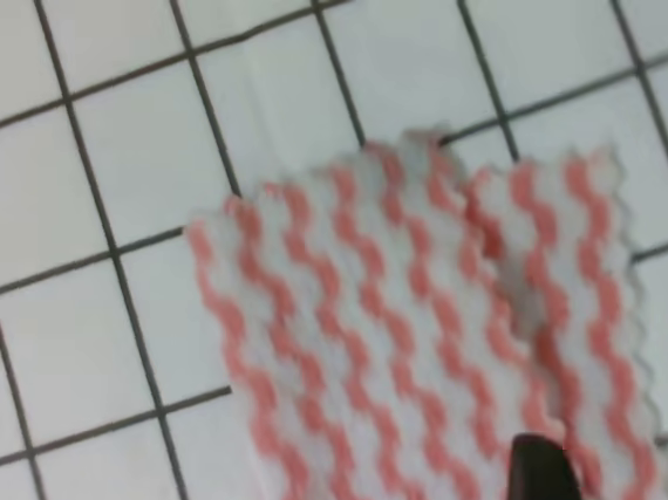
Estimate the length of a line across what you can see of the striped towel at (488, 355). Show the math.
Actual size ≈ 12.7 cm
Edge pixels: (240, 395), (639, 332)
Apparent size = sqrt((639 - 240)^2 + (395 - 332)^2) = 404 px
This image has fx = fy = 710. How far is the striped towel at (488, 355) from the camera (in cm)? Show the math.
Distance = focal length * actual size / apparent size = 710 * 12.7 / 404 = 22.3 cm
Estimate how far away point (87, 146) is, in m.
0.230
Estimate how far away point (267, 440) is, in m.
0.231
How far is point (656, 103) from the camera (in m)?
0.217
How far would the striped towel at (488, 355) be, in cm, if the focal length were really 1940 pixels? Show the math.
Distance = focal length * actual size / apparent size = 1940 * 12.7 / 404 = 61.0 cm
